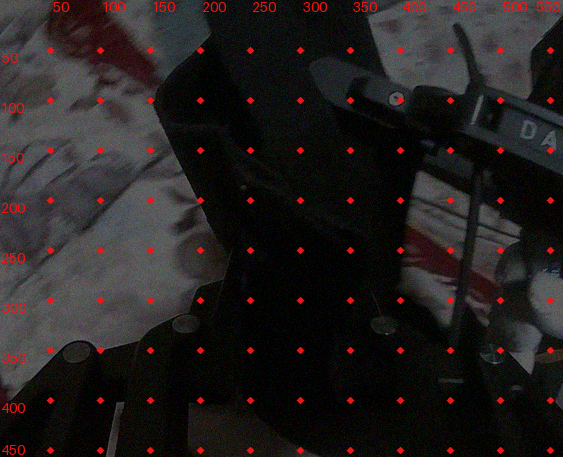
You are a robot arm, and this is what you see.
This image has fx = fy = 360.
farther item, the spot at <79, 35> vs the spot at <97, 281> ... spot at <79, 35>
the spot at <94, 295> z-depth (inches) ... 7.7
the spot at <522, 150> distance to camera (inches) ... 3.2
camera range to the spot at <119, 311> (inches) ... 7.9
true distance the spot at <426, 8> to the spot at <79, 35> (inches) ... 20.3
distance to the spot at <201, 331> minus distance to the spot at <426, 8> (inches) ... -14.0
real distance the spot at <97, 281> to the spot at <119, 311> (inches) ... 0.9
